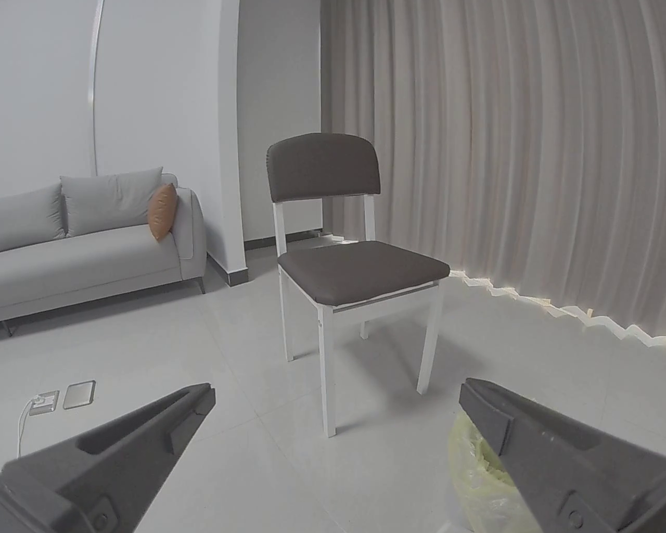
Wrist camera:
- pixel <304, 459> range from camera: 61 cm
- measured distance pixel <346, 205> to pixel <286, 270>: 187 cm
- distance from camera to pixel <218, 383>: 87 cm
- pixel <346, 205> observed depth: 250 cm
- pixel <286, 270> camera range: 74 cm
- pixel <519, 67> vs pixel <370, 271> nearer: Pixel <370, 271>
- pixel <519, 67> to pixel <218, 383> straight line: 210 cm
